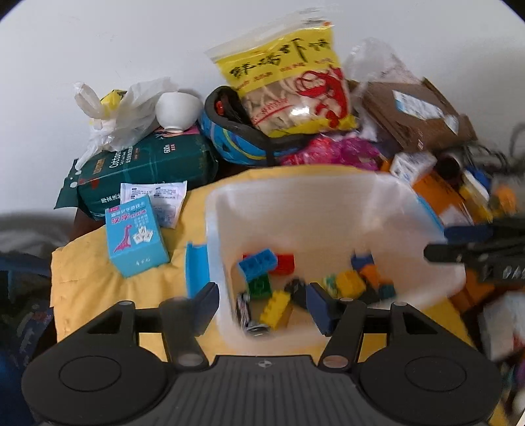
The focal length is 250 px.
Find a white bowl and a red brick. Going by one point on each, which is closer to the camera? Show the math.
White bowl: at (178, 111), depth ~ 41.1 cm
Red brick: at (284, 263), depth ~ 34.6 cm
Compare the depths: 34.6 < 41.1
Answer: red brick
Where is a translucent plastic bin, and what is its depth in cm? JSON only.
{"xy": [328, 209], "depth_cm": 33.0}
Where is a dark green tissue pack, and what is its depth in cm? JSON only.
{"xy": [144, 170], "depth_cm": 39.1}
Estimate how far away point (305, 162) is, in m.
0.481
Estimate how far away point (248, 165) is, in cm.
48.3
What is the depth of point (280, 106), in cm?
43.5
